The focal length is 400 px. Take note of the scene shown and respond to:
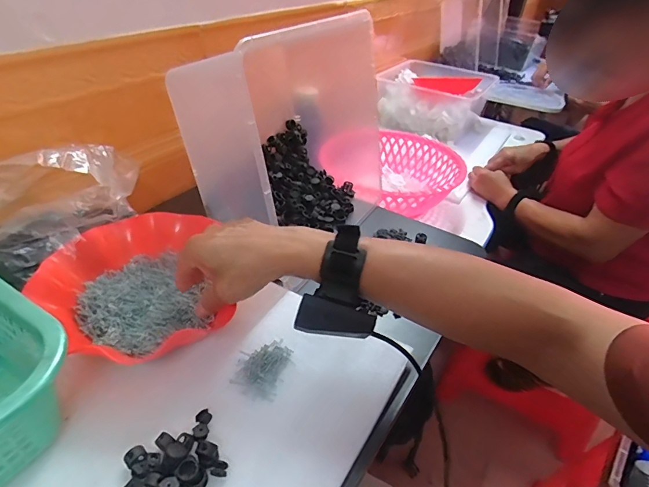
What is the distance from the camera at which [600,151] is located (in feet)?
2.896

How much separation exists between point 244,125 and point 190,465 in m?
0.308

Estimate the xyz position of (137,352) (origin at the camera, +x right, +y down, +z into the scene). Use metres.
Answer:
(-0.188, 0.110, 0.405)

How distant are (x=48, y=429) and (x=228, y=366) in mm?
156

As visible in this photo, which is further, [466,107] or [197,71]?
[466,107]

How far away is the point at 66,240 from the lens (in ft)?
1.432

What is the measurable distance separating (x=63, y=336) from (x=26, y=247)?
0.644ft

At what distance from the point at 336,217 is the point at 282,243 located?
0.929 feet

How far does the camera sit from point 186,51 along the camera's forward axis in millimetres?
629

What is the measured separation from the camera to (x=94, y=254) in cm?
49.5

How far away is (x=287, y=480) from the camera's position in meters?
0.339

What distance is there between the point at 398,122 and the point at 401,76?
0.167 metres

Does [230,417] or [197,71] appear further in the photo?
[197,71]

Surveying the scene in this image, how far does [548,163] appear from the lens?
950mm

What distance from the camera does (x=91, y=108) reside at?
52.6cm

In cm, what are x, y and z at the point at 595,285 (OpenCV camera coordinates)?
(56.0, 8.7, 83.1)

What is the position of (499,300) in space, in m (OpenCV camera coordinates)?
(0.139, 0.045, 0.320)

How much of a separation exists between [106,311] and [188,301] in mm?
85

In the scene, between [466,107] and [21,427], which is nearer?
[21,427]

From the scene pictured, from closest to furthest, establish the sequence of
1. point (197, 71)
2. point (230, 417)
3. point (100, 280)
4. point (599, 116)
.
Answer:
1. point (230, 417)
2. point (197, 71)
3. point (100, 280)
4. point (599, 116)

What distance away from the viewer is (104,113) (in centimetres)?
53.9

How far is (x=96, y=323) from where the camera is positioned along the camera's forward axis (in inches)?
16.95

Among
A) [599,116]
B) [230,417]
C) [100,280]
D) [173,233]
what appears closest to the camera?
[230,417]
